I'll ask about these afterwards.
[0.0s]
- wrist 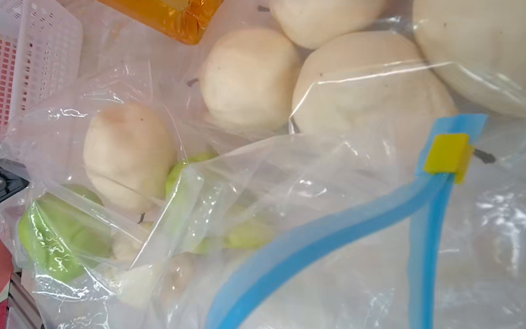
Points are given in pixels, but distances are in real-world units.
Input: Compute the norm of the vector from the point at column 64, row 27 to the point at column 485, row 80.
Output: 21.0 inches
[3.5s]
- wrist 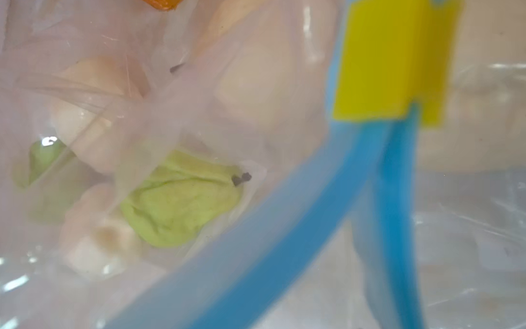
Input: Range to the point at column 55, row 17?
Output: 13.3 inches
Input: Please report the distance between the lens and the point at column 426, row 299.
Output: 7.6 inches
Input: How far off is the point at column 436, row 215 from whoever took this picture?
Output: 7.6 inches
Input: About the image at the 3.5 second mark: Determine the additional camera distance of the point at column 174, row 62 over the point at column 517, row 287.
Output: 3.4 inches
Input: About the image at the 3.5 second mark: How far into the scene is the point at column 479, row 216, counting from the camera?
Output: 7.4 inches
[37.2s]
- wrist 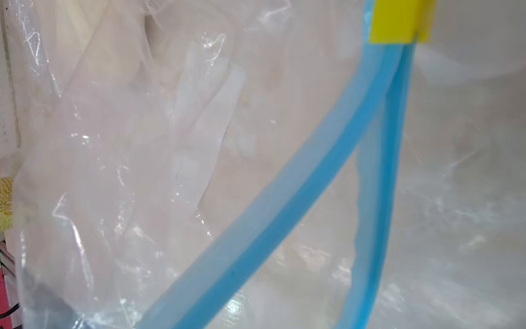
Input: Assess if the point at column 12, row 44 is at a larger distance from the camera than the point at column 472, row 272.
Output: yes
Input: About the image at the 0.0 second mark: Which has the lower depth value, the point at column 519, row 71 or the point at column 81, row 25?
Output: the point at column 519, row 71
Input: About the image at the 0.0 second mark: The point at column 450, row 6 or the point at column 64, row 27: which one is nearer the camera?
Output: the point at column 450, row 6
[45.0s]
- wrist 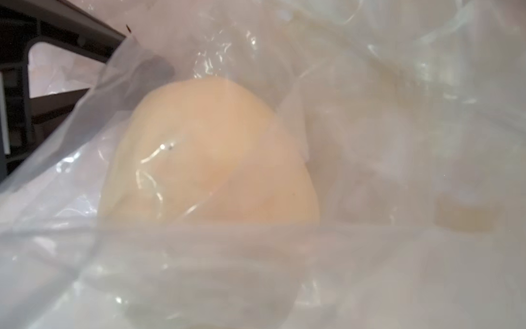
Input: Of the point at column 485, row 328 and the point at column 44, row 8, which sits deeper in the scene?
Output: the point at column 485, row 328
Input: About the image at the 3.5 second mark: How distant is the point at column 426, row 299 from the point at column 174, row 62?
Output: 9.1 inches
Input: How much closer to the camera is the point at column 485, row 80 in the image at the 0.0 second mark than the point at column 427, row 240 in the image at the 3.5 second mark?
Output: 1.2 inches
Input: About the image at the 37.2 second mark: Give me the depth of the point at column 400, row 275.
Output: 6.6 inches
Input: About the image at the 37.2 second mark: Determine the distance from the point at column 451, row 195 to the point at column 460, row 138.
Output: 0.9 inches
